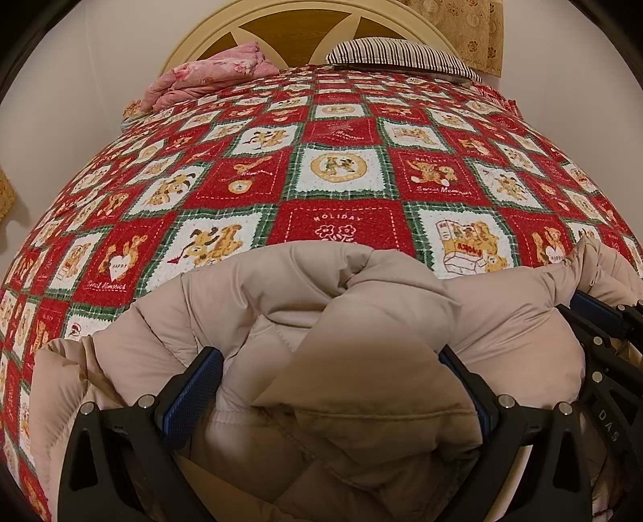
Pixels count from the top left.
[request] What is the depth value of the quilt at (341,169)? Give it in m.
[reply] about 0.207 m
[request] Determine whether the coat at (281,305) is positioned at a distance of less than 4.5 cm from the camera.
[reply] no
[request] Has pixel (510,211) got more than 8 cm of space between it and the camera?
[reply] yes
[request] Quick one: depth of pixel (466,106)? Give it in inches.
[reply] about 15.7 in
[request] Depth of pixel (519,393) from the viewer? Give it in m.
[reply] about 0.079 m
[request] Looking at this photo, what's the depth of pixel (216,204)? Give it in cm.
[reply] about 18.9 cm
